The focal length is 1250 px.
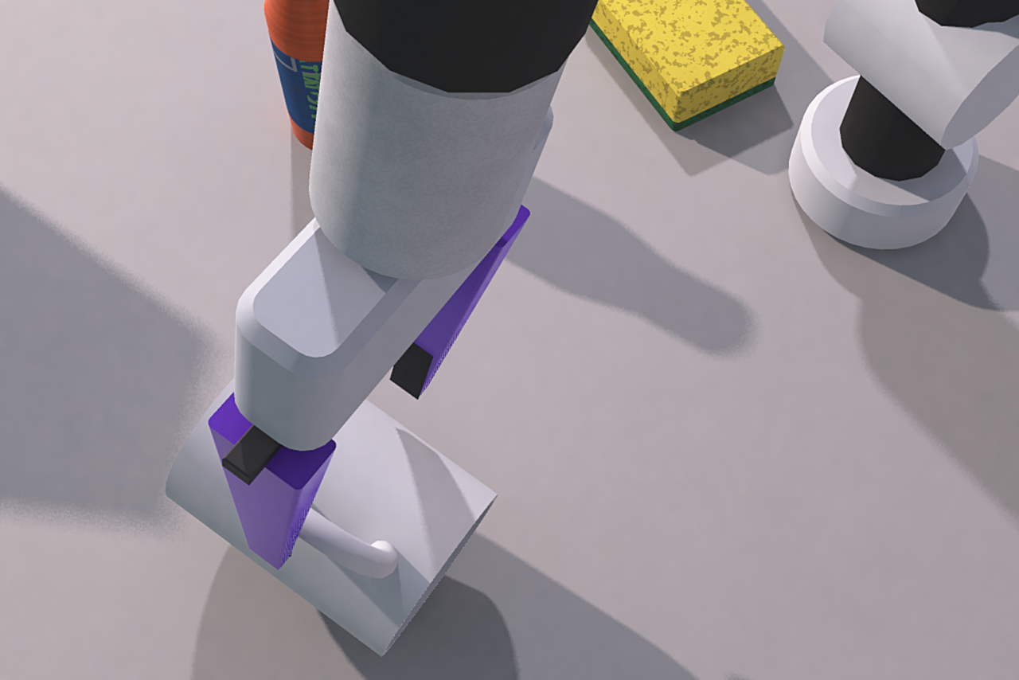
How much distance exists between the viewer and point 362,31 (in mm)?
212

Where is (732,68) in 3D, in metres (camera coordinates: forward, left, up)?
(0.600, -0.107, 0.131)

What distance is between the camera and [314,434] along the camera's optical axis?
298 mm

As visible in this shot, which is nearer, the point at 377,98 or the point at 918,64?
the point at 377,98

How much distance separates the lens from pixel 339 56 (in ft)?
0.743

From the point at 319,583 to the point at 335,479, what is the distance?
0.125 feet

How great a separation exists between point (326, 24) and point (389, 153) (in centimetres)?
32.0

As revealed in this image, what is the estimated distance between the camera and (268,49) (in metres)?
0.641

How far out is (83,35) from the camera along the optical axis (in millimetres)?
645

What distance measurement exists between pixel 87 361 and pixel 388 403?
0.450 ft

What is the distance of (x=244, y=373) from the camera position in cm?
28.5

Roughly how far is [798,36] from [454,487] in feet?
1.094

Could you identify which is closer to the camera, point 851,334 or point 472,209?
point 472,209

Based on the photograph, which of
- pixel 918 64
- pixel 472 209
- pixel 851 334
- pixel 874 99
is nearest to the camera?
pixel 472 209

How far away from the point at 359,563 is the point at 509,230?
125mm

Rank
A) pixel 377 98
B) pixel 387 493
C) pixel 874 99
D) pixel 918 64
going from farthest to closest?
pixel 874 99 → pixel 918 64 → pixel 387 493 → pixel 377 98

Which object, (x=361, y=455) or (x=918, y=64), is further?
(x=918, y=64)

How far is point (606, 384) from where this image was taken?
1.820ft

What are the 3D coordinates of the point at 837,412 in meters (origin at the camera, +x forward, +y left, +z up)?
(0.549, -0.144, -0.032)

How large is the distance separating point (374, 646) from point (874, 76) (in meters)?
0.302

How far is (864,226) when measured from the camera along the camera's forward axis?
1.872 feet

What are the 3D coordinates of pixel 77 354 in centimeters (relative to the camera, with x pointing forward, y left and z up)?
(56.0, 19.3, -0.7)

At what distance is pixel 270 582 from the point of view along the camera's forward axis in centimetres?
51.2
